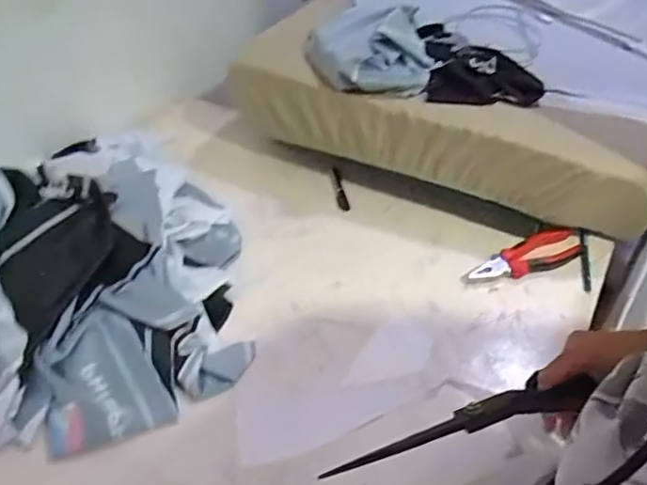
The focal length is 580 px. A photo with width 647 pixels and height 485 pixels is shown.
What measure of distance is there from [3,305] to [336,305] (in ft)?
1.256

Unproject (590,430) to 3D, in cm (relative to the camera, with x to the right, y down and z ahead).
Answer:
(17.6, 12.4, 37.6)

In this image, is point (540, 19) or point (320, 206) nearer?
point (320, 206)

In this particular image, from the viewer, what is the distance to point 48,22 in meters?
0.875

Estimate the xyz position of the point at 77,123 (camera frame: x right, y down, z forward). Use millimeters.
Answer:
(-453, -220, 1077)

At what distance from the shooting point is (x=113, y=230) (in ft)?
2.489

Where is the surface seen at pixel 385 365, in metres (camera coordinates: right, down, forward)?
(0.069, 0.138, 0.647)

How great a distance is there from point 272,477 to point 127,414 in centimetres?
17.3

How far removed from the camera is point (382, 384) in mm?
629

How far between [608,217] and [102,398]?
652mm

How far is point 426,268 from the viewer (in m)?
0.756

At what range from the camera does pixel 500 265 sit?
736 mm

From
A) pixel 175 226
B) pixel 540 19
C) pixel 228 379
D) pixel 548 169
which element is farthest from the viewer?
pixel 540 19

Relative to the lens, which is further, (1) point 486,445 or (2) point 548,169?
(2) point 548,169

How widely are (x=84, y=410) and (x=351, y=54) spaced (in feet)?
1.834

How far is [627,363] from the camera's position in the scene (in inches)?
15.58

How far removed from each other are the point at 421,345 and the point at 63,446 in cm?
39.5

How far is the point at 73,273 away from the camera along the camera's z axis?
0.716 m

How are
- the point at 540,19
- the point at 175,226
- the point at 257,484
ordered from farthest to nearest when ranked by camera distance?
the point at 540,19 > the point at 175,226 > the point at 257,484

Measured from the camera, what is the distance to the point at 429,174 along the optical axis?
0.795 m

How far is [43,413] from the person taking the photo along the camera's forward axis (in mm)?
609

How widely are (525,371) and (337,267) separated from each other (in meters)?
0.264

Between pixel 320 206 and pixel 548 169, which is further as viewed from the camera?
pixel 320 206
